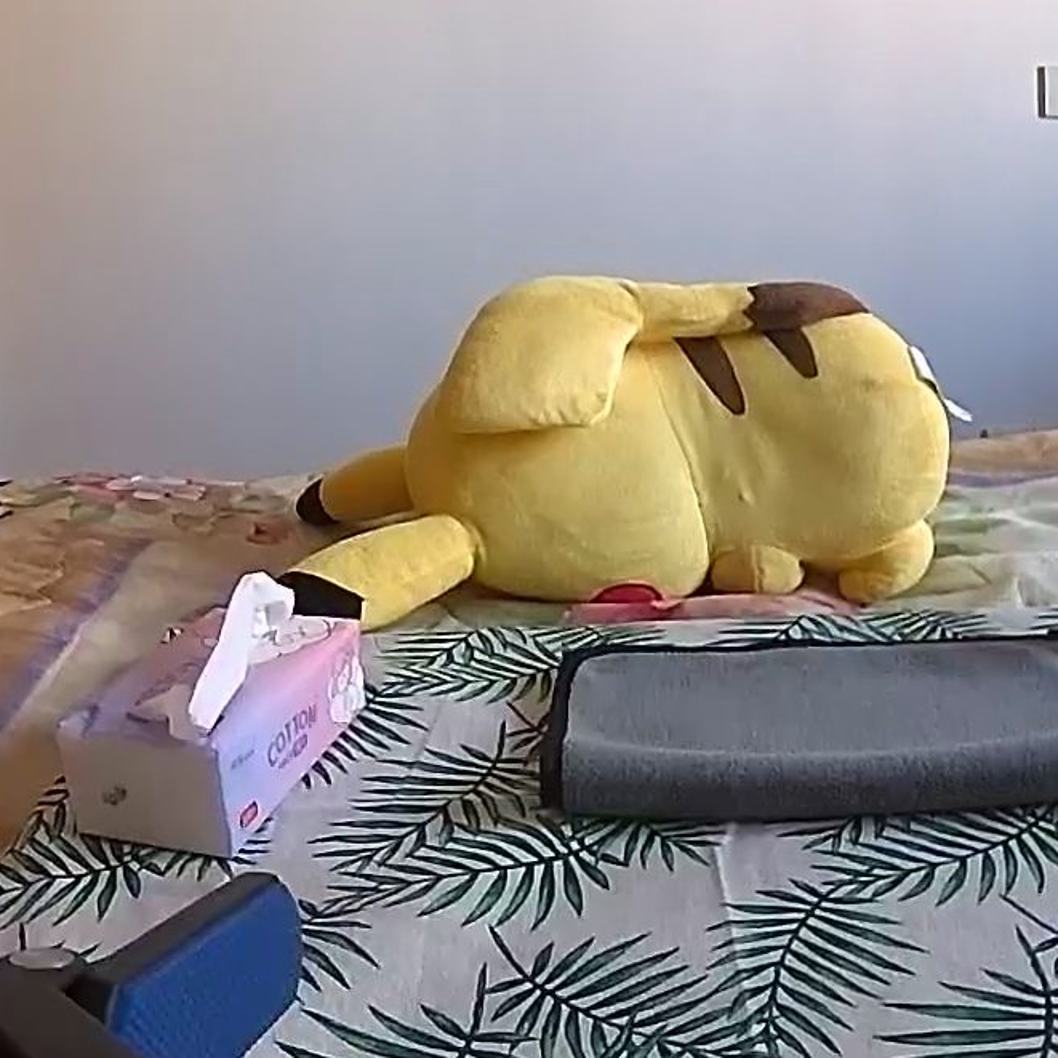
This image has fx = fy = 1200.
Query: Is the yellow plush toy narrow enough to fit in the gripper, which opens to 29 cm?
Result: yes
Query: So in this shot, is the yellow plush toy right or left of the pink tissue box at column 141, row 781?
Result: right
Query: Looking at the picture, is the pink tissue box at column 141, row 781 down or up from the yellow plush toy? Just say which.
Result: down
